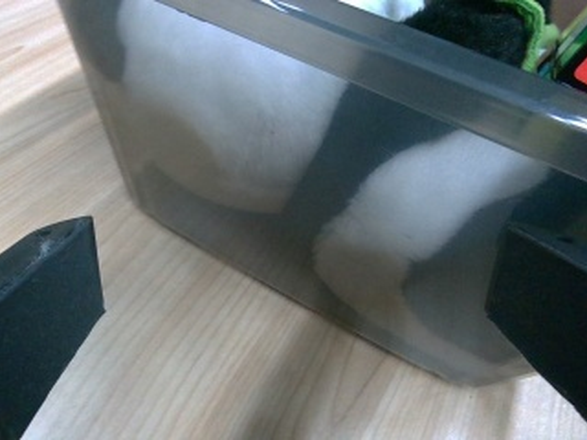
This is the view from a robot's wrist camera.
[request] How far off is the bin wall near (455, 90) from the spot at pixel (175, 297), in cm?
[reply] About 13.8 cm.
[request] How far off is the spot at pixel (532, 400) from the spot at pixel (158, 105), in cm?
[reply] About 18.8 cm.
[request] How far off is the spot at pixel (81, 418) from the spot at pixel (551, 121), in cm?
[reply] About 16.1 cm.
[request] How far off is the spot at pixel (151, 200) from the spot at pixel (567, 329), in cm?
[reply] About 15.5 cm.
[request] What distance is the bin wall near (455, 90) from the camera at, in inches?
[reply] About 2.8 in.
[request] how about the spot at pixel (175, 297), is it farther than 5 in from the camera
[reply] Yes.
